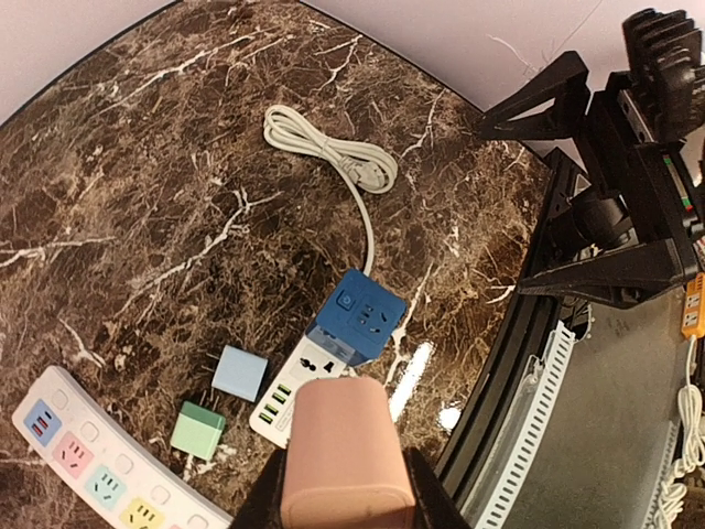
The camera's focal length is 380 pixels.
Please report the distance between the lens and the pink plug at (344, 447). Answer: The z-distance from the camera to the pink plug at (344, 447) is 7.5 cm.
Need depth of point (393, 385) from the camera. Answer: The distance from the camera to point (393, 385) is 38.3 cm.
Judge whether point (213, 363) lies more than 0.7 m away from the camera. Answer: No.
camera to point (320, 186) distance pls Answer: Relative to the camera, point (320, 186) sits at a depth of 44.4 cm.
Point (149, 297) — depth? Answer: From the lens, point (149, 297) is about 34.8 cm away.
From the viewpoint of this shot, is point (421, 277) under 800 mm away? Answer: Yes.
